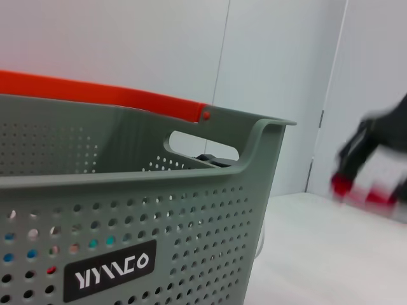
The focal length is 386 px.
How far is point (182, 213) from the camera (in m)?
0.25
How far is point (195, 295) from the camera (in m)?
0.28
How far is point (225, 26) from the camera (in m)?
0.63
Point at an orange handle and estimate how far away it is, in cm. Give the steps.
Location: (101, 95)
Edges: (100, 104), (103, 84)
Span in the image = sqrt((103 - 100)^2 + (104 - 84)^2) = 20 px
True span: about 2.3 cm
Depth = focal length * true span / span in the image = 386 * 2.3 / 20 = 44.4 cm
